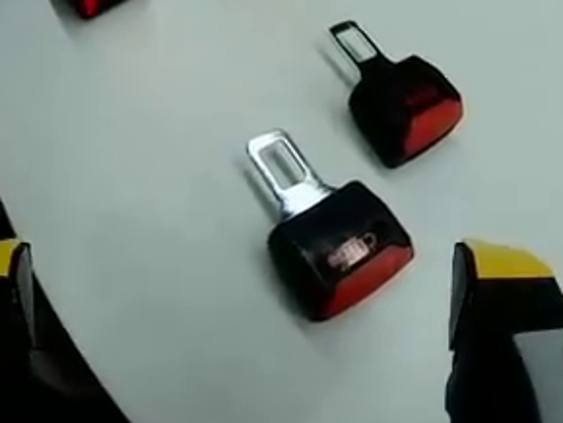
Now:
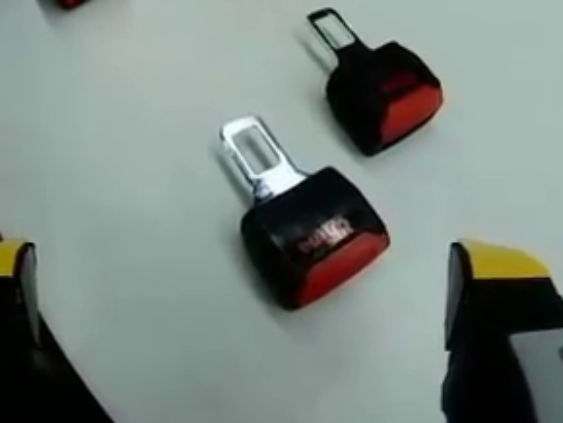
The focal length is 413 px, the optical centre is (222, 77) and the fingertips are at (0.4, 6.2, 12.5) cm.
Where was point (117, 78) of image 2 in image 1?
[139, 90]
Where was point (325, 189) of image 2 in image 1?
[351, 203]
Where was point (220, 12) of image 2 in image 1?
[241, 23]
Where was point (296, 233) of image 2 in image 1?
[324, 248]
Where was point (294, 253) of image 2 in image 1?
[324, 267]
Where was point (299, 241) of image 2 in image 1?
[328, 255]
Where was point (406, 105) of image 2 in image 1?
[428, 118]
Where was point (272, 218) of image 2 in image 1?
[301, 233]
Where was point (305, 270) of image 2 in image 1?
[334, 283]
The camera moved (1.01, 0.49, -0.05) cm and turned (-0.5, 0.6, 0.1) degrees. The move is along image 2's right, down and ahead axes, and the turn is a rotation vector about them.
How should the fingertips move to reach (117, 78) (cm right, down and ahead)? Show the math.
Same point in image 1: (139, 90)
Lens distortion: small
With the camera's turn undone = (139, 90) rotated by (0.5, -0.6, -0.1) degrees = (135, 87)
Disparity in x = 135 − 117 = 18 px
Pixels from centre = 135 − 222 = -87 px
Depth = (focal length × move right − pixels from centre × move ahead) ÷ disparity = (413 × 1.01 − (-87) × (-0.05)) ÷ 18 = (417.13 − 4.35) ÷ 18 = 412.78 ÷ 18 = 22.9 cm
Right of the camera ≈ -6.0 cm
Down from the camera ≈ 0.1 cm
From the fingertips = (right, down, depth) − fingertips = (-6.0, 0.1, 22.9) − (0.4, 6.2, 12.5) = (-6.4, -6.1, 10.4) cm
Would closing now pinch that exact spot? no
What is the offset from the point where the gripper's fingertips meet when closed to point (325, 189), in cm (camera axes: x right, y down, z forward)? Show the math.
Same point in image 1: (351, 203)
Lens distortion: too large to triangulate
Depth ≈ 16.9 cm
Right of the camera ≈ 4.4 cm
Down from the camera ≈ 4.8 cm
From the fingertips = (right, down, depth) − fingertips = (4.4, 4.8, 16.9) − (0.4, 6.2, 12.5) = (4.0, -1.4, 4.4) cm
Would closing now pinch that exact spot? no
